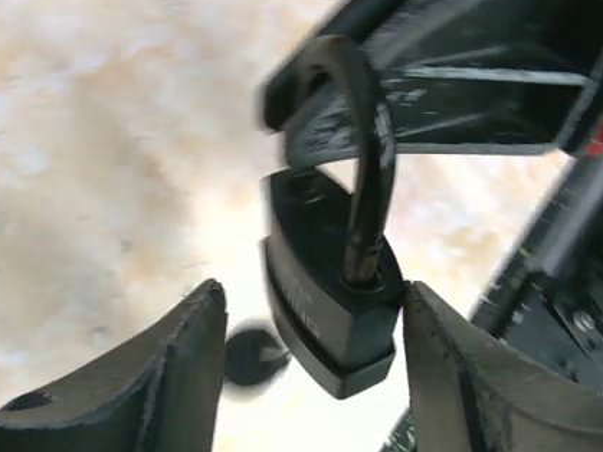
Prompt: Compute the depth of the spot at (452, 53) in camera coordinates. Use centimeters.
Response: 13.9 cm from the camera.

Prompt: What depth does the camera see the spot at (59, 405) at in centimeters?
Response: Roughly 7.5 cm.

Prompt: Let me know the depth of the spot at (87, 239). Use centimeters.
Response: Estimated at 26.2 cm.

Prompt: Hey, which is nearer the camera, the spot at (213, 313) or the spot at (256, 298)?
Response: The spot at (213, 313) is nearer.

